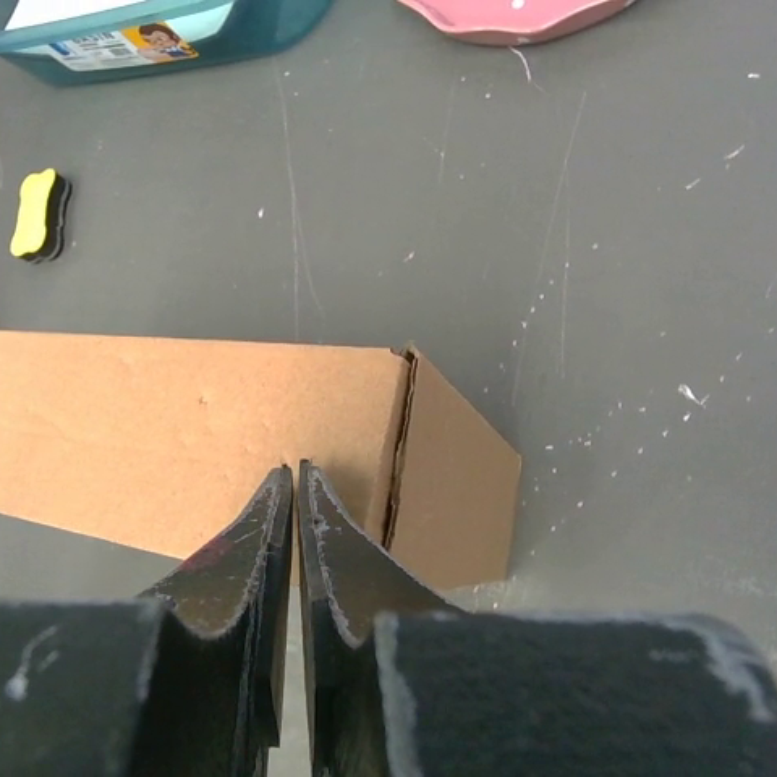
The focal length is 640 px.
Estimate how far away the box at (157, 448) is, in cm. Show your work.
True size ~ 6.0 cm
Opposite edges: (146, 549), (170, 340)
Apparent size = sqrt((170 - 146)**2 + (549 - 340)**2) = 210 px
Depth = focal length * true size / apparent size = 640 * 6.0 / 210 = 18.3 cm
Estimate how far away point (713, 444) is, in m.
0.278
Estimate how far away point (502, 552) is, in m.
0.294
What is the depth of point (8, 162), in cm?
55.6
